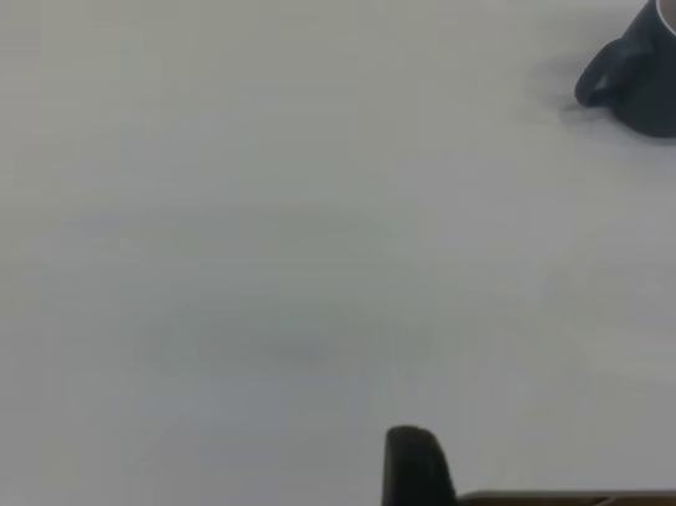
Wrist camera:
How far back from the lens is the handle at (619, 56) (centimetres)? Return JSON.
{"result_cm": 53.8}
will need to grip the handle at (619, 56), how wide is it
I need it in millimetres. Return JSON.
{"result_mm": 27}
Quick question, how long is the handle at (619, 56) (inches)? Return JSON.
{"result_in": 2.3}
